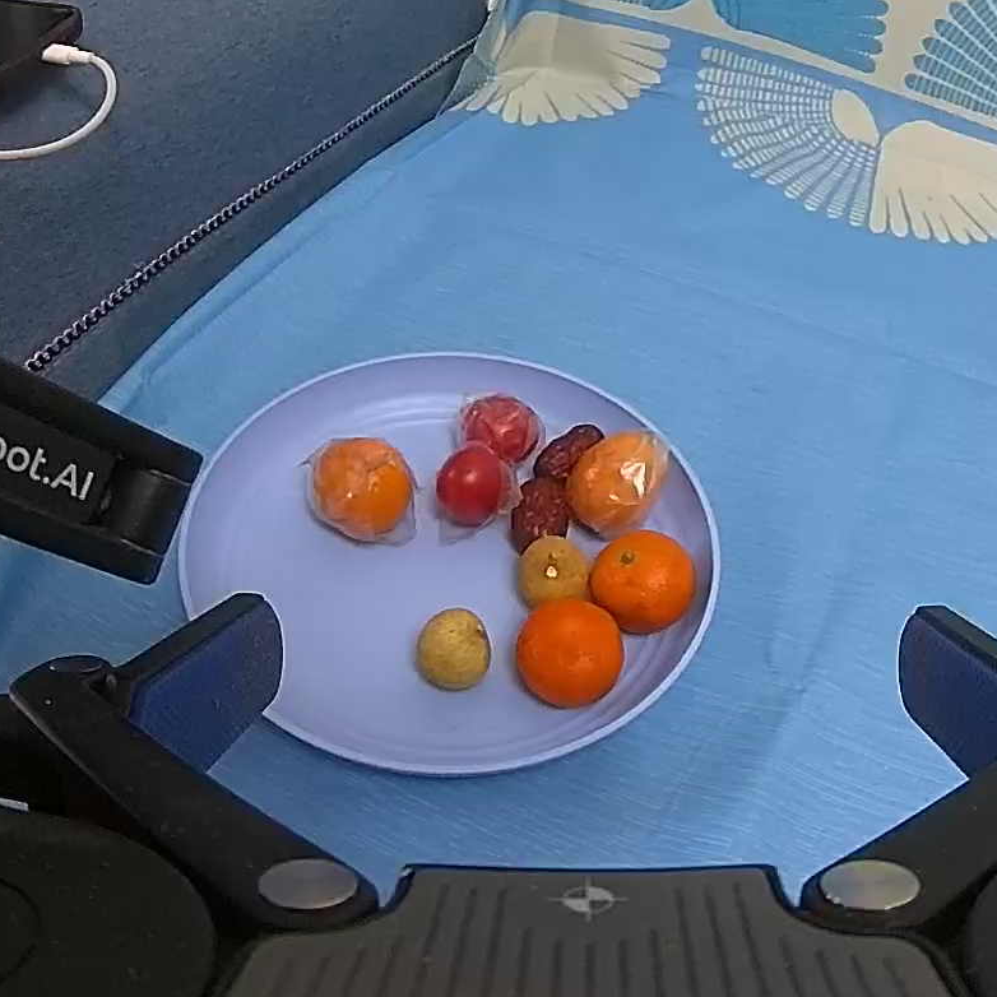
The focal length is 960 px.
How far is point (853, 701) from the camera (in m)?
0.317
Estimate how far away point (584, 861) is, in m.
0.268
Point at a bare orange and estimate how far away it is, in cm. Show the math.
Location: (567, 650)
Edge pixels: (569, 598), (569, 709)
Size in the image = 709 − 598 = 111 px
Actual size ≈ 3.7 cm
Distance from the camera = focal length × actual size / size in the image = 960 × 3.7 / 111 = 32.0 cm
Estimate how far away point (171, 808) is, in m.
0.064
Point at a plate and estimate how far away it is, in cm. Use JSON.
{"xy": [369, 717], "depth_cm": 29.7}
